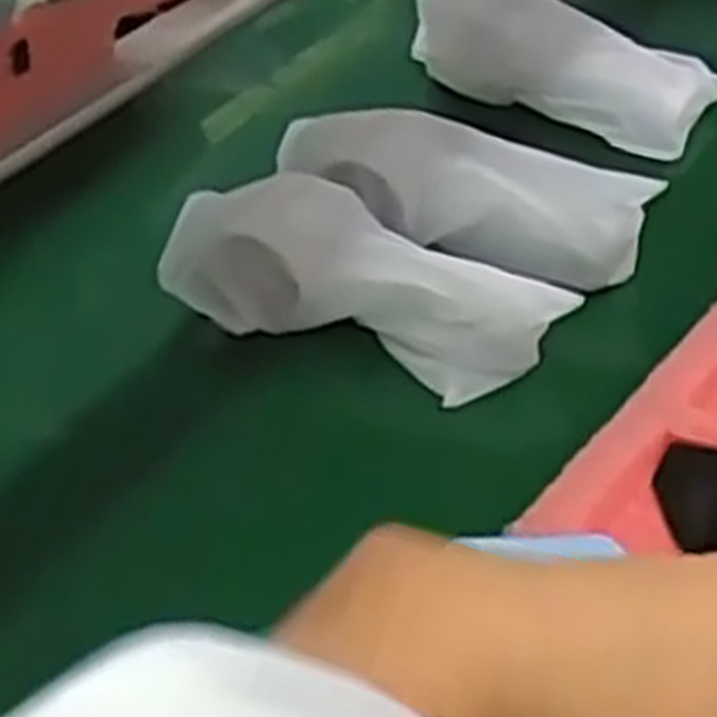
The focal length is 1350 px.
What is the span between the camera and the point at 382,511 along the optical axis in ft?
2.138

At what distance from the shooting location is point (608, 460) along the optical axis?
1.703ft

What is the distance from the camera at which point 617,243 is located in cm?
63.1

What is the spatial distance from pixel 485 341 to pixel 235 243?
12.5 cm

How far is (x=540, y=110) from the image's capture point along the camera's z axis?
29.68 inches

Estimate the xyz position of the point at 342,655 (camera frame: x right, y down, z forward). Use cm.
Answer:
(-0.3, 5.3, 24.7)

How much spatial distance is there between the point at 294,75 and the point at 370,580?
743 mm

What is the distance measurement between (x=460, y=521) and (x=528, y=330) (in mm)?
110

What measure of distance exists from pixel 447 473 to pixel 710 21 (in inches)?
16.00

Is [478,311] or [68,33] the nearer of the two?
[478,311]

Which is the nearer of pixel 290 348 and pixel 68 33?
pixel 290 348

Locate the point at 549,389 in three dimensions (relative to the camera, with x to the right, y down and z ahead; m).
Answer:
(0.095, 0.015, 0.669)

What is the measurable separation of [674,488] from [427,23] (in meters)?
0.463

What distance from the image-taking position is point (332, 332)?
0.647 meters

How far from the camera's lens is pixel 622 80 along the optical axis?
0.733 m

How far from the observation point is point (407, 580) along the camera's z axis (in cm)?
26.2

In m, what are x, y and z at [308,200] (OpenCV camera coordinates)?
(-0.024, -0.075, 0.643)

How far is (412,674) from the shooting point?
245 mm

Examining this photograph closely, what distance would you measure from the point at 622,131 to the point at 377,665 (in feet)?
1.751

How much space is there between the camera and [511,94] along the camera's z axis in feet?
2.484
